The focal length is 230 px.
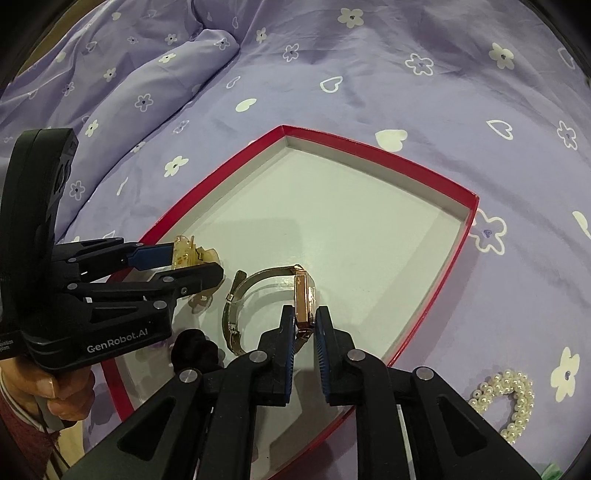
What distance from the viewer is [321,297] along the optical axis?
0.142 meters

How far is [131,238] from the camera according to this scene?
220 mm

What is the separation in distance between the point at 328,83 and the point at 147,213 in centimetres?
31.1

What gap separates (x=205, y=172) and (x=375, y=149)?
193 mm

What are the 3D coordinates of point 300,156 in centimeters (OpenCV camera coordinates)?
(0.1, -10.2, 22.3)

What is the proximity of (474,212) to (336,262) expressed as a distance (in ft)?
0.345

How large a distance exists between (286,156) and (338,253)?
134 millimetres

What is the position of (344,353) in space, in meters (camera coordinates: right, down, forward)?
(0.017, 0.039, 0.082)

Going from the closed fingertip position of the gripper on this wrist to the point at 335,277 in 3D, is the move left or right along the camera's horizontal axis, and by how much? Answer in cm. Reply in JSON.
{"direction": "right", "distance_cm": 2.2}

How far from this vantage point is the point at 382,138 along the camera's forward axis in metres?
0.214

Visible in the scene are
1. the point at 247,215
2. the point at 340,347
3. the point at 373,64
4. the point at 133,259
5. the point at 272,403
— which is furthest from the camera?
the point at 373,64

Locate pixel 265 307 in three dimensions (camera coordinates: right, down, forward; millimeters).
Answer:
(-23, 35, 146)

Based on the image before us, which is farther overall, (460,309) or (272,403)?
(460,309)

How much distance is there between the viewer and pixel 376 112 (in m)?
0.225

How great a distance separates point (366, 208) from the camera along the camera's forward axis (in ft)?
0.559

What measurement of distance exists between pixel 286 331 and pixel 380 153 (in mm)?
157

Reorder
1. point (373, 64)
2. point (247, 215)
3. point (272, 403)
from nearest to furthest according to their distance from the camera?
1. point (272, 403)
2. point (247, 215)
3. point (373, 64)

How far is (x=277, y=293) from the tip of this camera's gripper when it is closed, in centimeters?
2.7

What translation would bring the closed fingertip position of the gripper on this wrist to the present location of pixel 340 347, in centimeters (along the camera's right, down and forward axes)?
(1.5, 0.2, -4.3)

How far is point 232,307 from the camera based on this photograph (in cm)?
13.9

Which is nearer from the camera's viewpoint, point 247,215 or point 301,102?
point 247,215

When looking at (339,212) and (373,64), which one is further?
(373,64)

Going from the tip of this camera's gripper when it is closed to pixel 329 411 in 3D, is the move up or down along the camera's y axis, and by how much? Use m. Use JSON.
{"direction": "down", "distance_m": 0.050}

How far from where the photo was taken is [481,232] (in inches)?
5.32

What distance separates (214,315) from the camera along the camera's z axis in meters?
0.151

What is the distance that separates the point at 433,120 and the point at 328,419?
291mm

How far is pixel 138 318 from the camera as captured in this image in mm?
78
